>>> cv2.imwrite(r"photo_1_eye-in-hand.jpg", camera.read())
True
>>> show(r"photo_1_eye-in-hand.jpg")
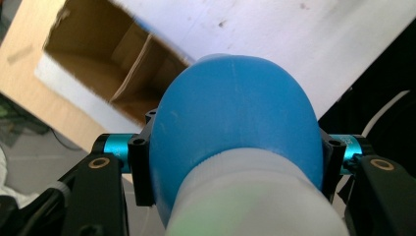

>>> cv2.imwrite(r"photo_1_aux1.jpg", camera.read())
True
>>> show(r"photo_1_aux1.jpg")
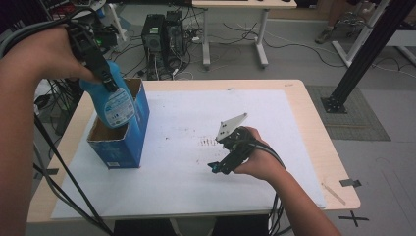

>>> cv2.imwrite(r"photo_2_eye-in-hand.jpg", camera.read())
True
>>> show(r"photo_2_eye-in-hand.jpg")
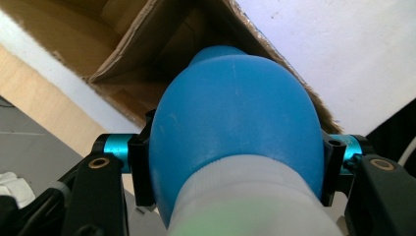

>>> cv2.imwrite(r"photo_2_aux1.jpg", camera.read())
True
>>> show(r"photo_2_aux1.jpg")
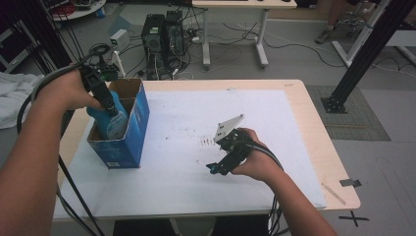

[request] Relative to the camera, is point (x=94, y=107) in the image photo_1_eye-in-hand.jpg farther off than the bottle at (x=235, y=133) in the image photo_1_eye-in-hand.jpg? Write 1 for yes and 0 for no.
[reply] 1
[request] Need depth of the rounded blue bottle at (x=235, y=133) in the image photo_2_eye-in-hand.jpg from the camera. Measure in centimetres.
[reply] 6.9 centimeters
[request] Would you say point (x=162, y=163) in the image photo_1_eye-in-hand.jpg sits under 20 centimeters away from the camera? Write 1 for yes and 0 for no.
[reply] 1
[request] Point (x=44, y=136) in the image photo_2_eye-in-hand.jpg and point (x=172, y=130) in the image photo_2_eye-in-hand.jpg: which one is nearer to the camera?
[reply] Point (x=172, y=130) in the image photo_2_eye-in-hand.jpg
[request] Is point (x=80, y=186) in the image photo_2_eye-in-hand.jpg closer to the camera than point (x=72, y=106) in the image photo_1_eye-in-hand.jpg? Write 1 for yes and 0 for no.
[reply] 1
